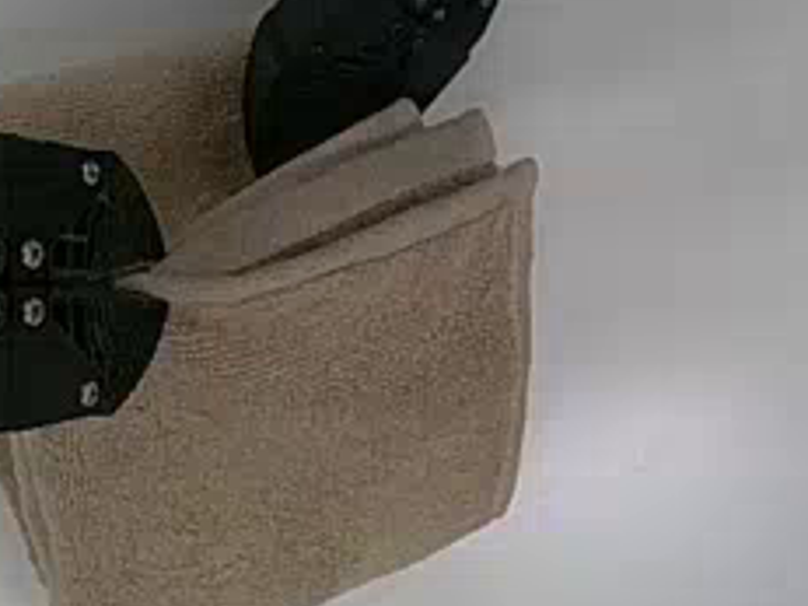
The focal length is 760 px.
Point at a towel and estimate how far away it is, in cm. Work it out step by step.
Location: (302, 453)
Endpoints: (186, 56), (339, 592)
Size in the image = √((339 - 186)² + (592 - 56)²) = 557 px
True size ≈ 21.7 cm
Distance from the camera = focal length · true size / size in the image = 760 · 21.7 / 557 = 29.6 cm
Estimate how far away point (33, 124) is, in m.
0.255
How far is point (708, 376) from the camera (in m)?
0.403
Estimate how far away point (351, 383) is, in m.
0.282
